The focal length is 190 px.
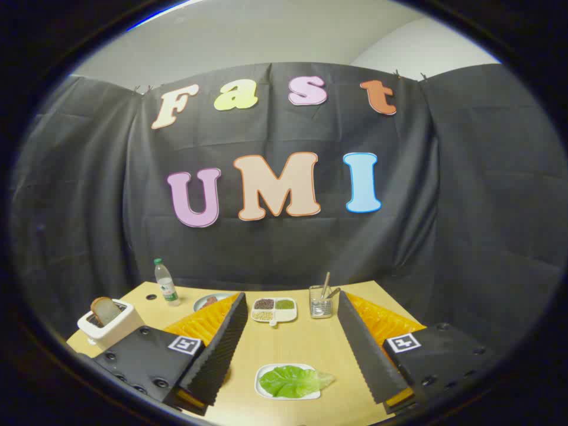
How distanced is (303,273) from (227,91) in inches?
47.33

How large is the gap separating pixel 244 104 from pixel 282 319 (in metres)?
1.13

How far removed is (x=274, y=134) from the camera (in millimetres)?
863

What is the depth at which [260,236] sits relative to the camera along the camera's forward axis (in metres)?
0.90

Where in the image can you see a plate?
[222, 296]

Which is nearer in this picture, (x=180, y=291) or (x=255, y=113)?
(x=180, y=291)

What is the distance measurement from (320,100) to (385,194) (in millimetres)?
647

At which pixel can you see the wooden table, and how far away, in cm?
(298,346), 43.3 cm

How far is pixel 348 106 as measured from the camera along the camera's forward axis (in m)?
0.83

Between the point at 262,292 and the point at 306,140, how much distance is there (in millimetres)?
841

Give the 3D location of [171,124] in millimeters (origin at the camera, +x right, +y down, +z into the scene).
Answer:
(-654, -588, 872)

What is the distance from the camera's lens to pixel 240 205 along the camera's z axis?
2.924 feet

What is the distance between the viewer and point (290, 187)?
0.87m

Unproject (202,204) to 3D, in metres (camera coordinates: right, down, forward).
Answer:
(-0.404, -0.051, 0.898)

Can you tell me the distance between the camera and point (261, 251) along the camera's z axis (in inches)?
35.71

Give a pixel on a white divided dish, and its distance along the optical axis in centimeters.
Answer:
(274, 310), 62.4 centimeters

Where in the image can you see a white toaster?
(109, 326)

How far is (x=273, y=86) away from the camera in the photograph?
2.776 ft

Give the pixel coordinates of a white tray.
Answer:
(260,389)

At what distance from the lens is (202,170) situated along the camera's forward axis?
0.88m

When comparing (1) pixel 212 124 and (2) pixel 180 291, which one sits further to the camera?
(1) pixel 212 124

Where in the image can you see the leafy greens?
(295, 381)
